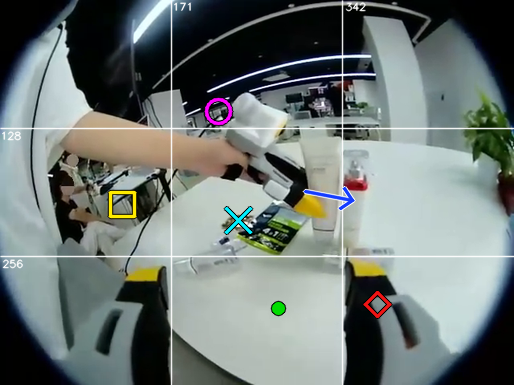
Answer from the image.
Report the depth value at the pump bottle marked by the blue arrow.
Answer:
8.0 in
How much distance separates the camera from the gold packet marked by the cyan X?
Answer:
16.2 in
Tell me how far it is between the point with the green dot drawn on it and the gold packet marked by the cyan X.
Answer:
9.9 in
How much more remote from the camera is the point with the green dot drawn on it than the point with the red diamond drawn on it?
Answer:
5.7 in
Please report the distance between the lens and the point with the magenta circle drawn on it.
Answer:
213.6 in
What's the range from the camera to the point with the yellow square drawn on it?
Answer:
54.8 in
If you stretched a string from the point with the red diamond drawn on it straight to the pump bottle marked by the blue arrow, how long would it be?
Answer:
7.2 in
